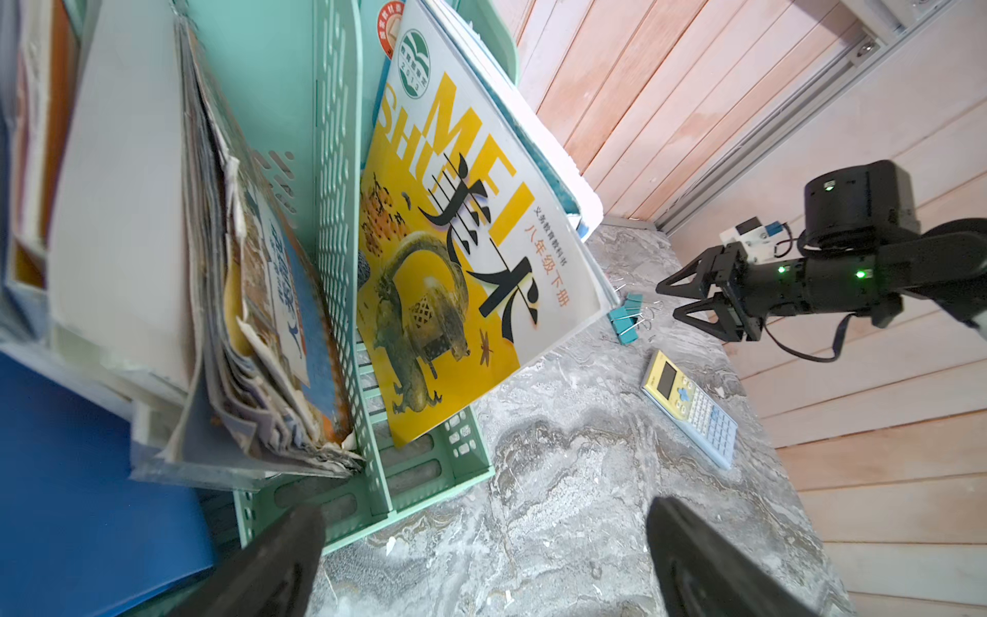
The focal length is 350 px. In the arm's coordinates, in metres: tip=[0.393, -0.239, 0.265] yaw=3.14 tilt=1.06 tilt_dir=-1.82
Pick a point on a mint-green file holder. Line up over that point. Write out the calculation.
Mint-green file holder: at (282, 50)
Spot straight below the gripper: (385, 528)
Gap right in the picture: about -0.111 m
Gap up in the picture: about 0.225 m
Picture right, in the arm's axes = (cos(yaw), sin(yaw)) = (cos(3.14), sin(3.14)) = (-1.000, 0.002)
Picture up, in the arm's axes = (-sin(yaw), cos(yaw)) = (-0.002, -1.000)
Move = gap right * picture right + gap up * picture up = -0.111 * (-1.000, 0.002) + 0.225 * (-0.002, -1.000) = (0.111, -0.225) m
Target = tip + move = (0.393, -0.239) + (0.111, -0.225) = (0.504, -0.464) m
Length of the move = sqrt(0.111^2 + (-0.225)^2) = 0.251 m
Lined up already (within 0.02 m)? 0.251 >= 0.02, so no
